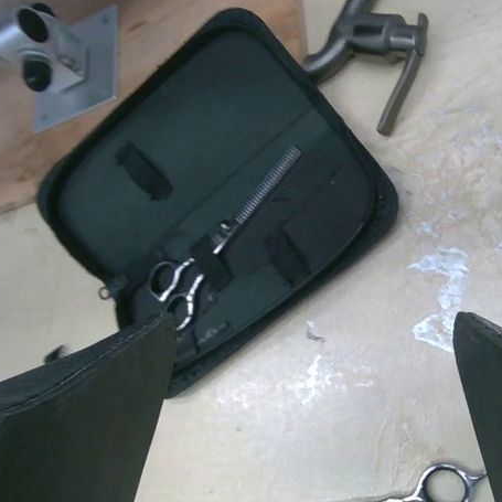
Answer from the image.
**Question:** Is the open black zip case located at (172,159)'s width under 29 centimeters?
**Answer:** yes

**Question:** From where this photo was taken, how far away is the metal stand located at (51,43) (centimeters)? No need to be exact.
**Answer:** about 39 centimeters

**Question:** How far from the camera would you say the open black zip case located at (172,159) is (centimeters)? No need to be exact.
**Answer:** about 33 centimeters

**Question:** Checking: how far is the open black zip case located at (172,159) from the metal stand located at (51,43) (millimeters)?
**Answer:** about 167 millimeters

